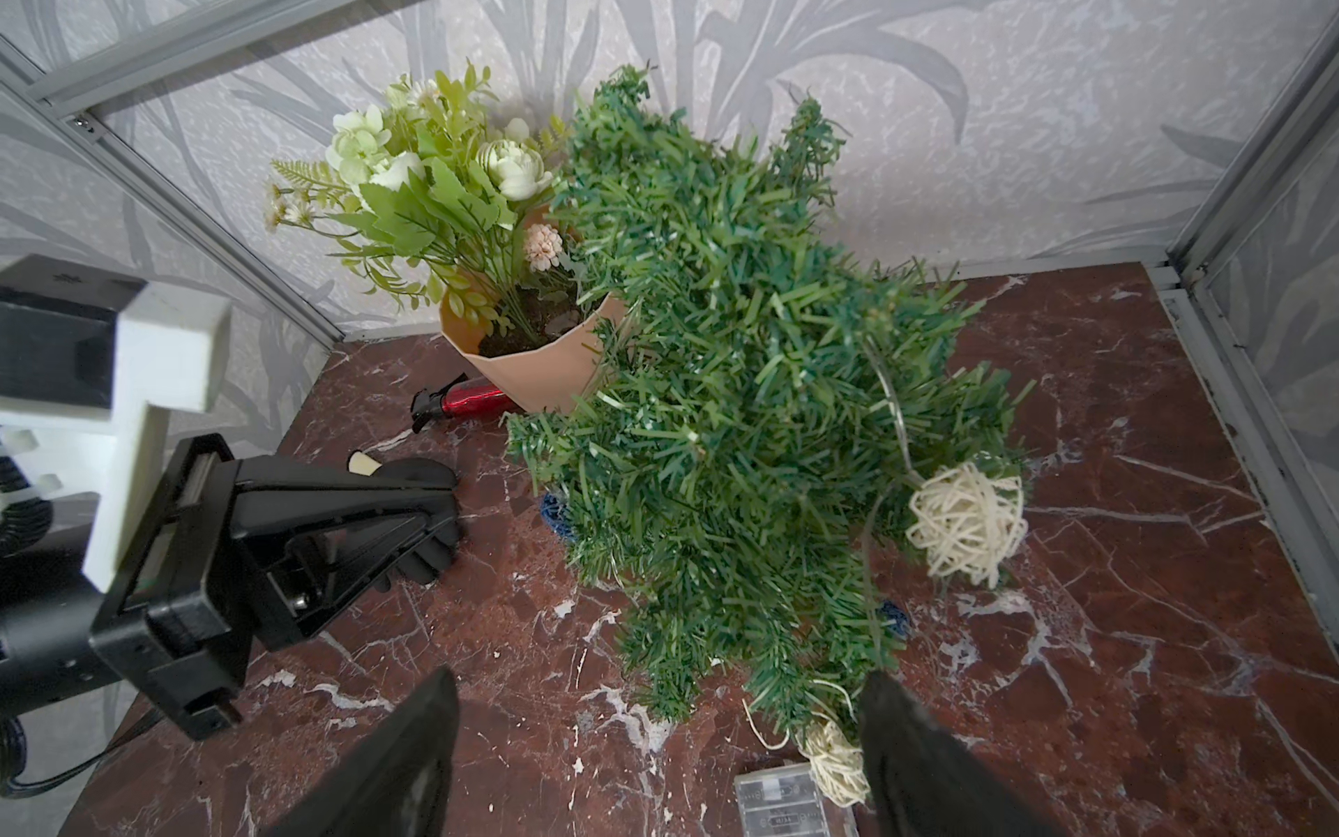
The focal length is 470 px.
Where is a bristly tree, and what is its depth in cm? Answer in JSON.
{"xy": [722, 466], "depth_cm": 15.4}
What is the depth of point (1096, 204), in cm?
47.8
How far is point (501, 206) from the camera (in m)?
0.37
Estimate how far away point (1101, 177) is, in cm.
45.9
